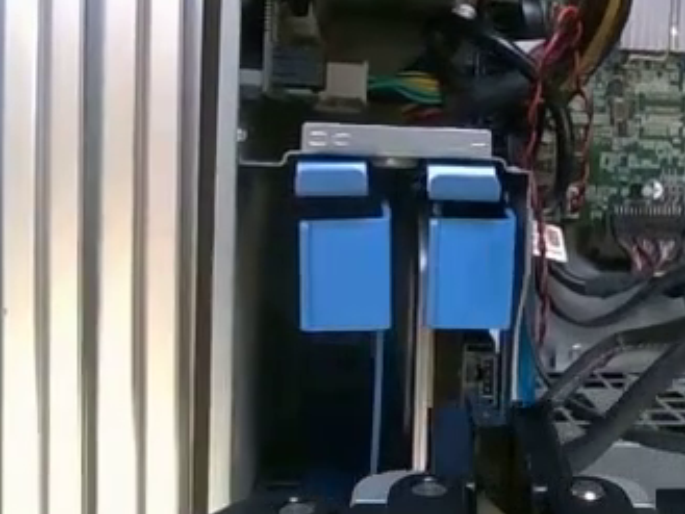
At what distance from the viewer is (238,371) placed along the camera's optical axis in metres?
0.194

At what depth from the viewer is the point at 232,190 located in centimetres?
18.1

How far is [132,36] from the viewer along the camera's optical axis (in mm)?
338

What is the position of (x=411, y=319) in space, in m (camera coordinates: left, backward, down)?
(-0.017, -0.207, 0.015)

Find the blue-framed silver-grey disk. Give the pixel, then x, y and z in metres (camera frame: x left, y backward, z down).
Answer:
[344, 267], at (-0.001, -0.192, 0.002)

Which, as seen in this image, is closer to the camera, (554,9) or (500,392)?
(500,392)

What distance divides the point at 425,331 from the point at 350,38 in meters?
0.154

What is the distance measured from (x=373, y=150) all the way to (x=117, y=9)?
19.4cm

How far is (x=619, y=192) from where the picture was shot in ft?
1.066

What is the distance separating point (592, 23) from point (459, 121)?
5.4 cm

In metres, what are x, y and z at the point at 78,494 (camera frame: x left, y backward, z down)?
(0.107, -0.357, 0.096)

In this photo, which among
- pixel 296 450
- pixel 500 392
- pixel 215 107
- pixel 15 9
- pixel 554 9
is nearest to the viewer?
pixel 215 107

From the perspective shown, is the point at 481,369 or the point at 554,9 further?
the point at 554,9

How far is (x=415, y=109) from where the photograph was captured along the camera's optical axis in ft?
0.869

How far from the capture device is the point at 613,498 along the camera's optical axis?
0.109 meters

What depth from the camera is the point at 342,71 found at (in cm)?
24.0

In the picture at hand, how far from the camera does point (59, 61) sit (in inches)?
13.30
